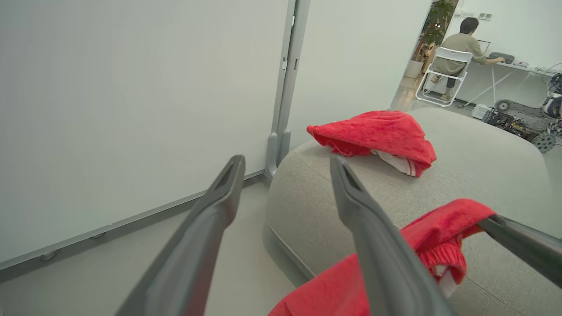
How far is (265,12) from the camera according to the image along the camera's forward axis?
0.565 meters

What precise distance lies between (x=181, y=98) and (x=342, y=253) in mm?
495

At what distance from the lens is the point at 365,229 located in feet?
0.235

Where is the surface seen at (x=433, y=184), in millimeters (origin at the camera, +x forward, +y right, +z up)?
(414, 297, -68)

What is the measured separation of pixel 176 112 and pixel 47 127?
240 millimetres

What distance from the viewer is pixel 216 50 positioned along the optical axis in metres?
0.523

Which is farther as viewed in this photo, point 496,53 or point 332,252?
point 496,53

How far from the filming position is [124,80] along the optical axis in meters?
0.426

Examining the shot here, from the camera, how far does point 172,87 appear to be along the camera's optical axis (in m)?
0.495

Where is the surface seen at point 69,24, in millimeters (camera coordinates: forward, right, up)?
(332, -354, 210)

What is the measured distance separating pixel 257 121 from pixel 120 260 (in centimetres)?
54.7

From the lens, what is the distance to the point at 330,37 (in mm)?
768

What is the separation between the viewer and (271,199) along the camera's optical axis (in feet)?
1.806

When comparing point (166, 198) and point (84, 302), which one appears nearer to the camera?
point (84, 302)

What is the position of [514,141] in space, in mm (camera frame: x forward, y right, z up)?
(753, 863, 35)

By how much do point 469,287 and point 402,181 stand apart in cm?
19.0

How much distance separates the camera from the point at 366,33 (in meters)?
0.893

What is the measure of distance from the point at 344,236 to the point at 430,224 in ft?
0.819

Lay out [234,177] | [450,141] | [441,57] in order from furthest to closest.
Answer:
[441,57]
[450,141]
[234,177]

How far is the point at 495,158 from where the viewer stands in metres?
0.568

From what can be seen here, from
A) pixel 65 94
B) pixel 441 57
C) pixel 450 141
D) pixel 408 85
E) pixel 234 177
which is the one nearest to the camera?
pixel 234 177

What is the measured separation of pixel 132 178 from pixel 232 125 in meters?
0.300

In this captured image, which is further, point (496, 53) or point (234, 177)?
point (496, 53)
